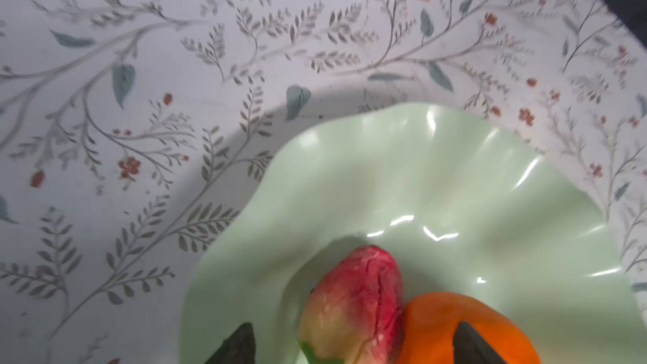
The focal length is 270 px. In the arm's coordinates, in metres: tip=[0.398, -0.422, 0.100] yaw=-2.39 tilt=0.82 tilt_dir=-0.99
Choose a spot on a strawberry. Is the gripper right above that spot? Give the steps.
Strawberry: pixel (355, 301)
Spot straight below the gripper: (338, 325)
Error right in the image ≈ 0.009 m
Error up in the image ≈ 0.009 m
Image right, in the arm's axes = (cos(yaw), sin(yaw)) = (cos(-2.39), sin(-2.39)) = (-0.731, -0.683)
Image up, in the arm's axes = (-sin(yaw), cos(yaw)) = (0.683, -0.731)
Move = error right * image right + error up * image up = 0.009 * (-0.731, -0.683) + 0.009 * (0.683, -0.731) = (0.000, -0.013) m
Target = tip + move = (0.398, -0.422) + (0.000, -0.013) = (0.398, -0.435) m
Distance to move = sqrt(0.000^2 + (-0.013)^2) = 0.013 m
Lined up (within 0.02 m)? 0.013 < 0.02, so yes
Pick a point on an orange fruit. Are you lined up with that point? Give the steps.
Orange fruit: pixel (424, 342)
Spot straight below the gripper: (338, 325)
Error right in the image ≈ 0.039 m
Error up in the image ≈ -0.006 m
Image right, in the arm's axes = (cos(yaw), sin(yaw)) = (cos(-2.39), sin(-2.39)) = (-0.731, -0.683)
Image up, in the arm's axes = (-sin(yaw), cos(yaw)) = (0.683, -0.731)
Move = error right * image right + error up * image up = 0.039 * (-0.731, -0.683) + (-0.006) * (0.683, -0.731) = (-0.033, -0.022) m
Target = tip + move = (0.398, -0.422) + (-0.033, -0.022) = (0.365, -0.444) m
Distance to move = sqrt((-0.033)^2 + (-0.022)^2) = 0.040 m
Lined up (within 0.02 m)? 0.040 >= 0.02, so no
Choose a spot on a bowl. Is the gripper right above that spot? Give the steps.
Bowl: pixel (424, 179)
Spot straight below the gripper: (338, 325)
Error right in the image ≈ 0.058 m
Error up in the image ≈ 0.077 m
Image right, in the arm's axes = (cos(yaw), sin(yaw)) = (cos(-2.39), sin(-2.39)) = (-0.731, -0.683)
Image up, in the arm's axes = (-sin(yaw), cos(yaw)) = (0.683, -0.731)
Move = error right * image right + error up * image up = 0.058 * (-0.731, -0.683) + 0.077 * (0.683, -0.731) = (0.010, -0.096) m
Target = tip + move = (0.398, -0.422) + (0.010, -0.096) = (0.408, -0.518) m
Distance to move = sqrt(0.010^2 + (-0.096)^2) = 0.097 m
Lined up (within 0.02 m)? 0.097 >= 0.02, so no
